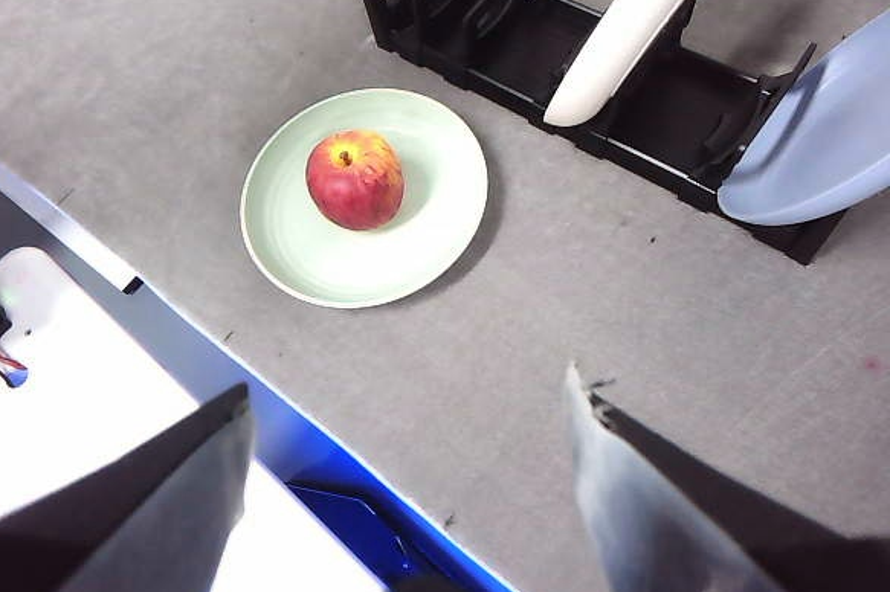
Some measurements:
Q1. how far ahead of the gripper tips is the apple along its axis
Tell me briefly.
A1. The apple: 0.366 m.

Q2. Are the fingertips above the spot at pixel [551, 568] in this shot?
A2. Yes.

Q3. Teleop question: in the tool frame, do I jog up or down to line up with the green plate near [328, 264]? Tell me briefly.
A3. Move down.

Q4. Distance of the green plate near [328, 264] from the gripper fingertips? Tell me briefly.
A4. About 0.412 m from the green plate.

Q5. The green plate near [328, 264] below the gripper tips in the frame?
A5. No.

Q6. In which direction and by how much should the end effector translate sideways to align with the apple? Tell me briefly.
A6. Looks like 0.040 m left.

